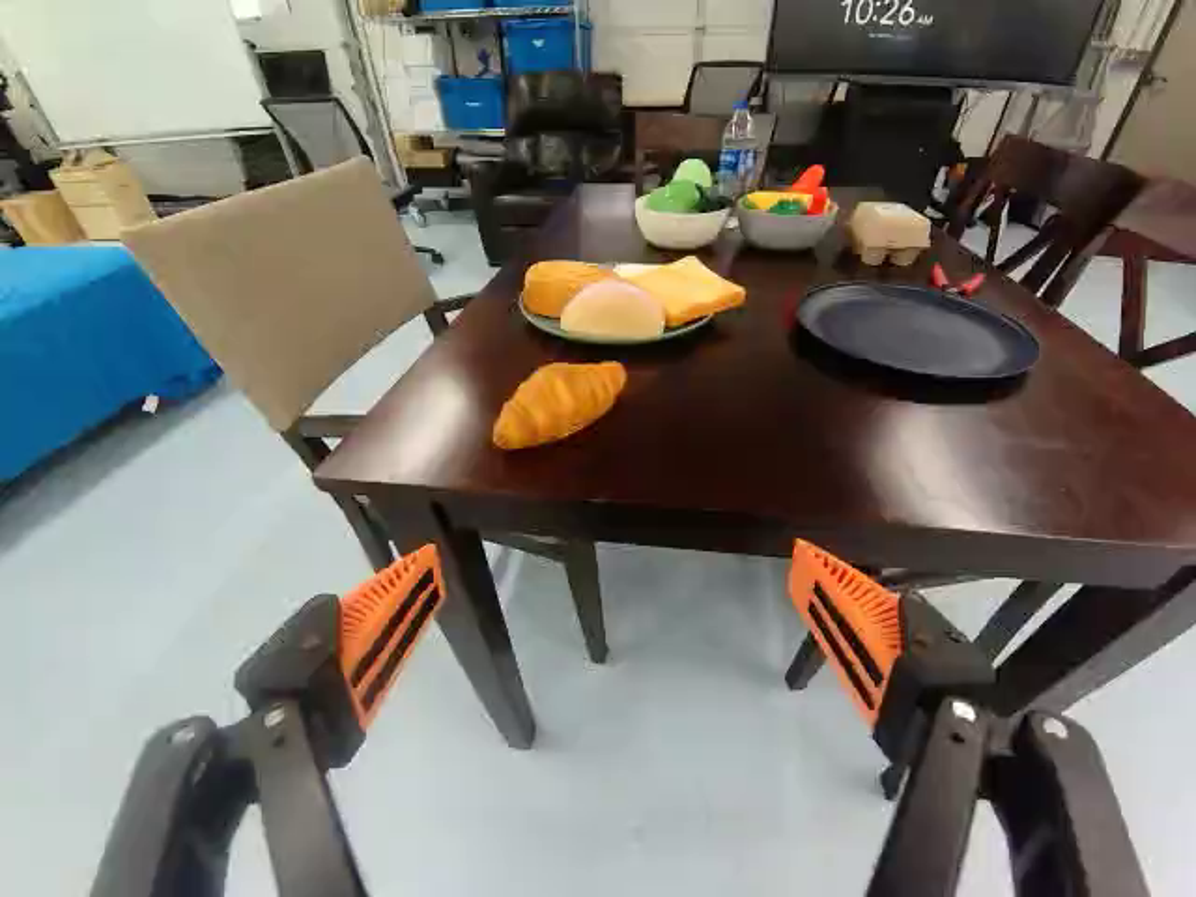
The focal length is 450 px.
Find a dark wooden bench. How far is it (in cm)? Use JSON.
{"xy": [785, 440], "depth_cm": 37.8}
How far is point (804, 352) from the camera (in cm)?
49.4
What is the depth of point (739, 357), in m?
0.487
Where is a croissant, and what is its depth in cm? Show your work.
Pixel: (557, 404)
Opposite edges: (550, 363), (566, 438)
Apparent size = sqrt((566 - 550)^2 + (438 - 363)^2) = 77 px
True size ≈ 6.5 cm
Depth = focal length * true size / apparent size = 450 * 6.5 / 77 = 38.0 cm
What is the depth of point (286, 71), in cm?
338.3
